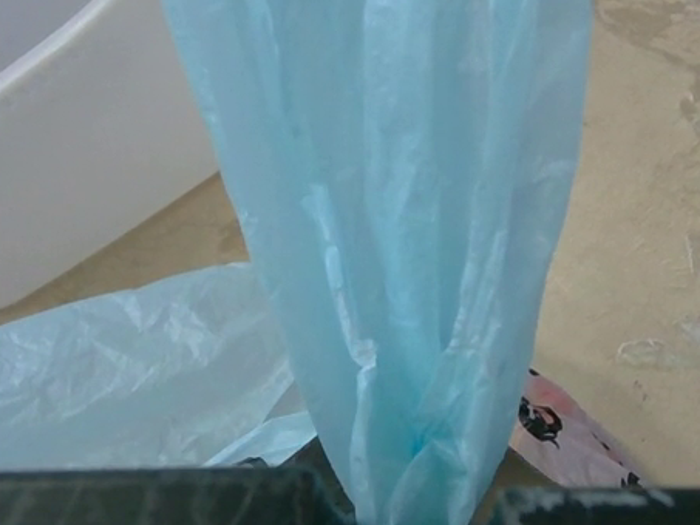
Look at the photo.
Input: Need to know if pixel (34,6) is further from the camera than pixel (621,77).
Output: Yes.
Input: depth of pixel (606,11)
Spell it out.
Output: Thirty-eight centimetres.
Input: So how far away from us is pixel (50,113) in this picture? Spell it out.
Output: Thirty-eight centimetres.
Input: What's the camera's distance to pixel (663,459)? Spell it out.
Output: Twenty-five centimetres.
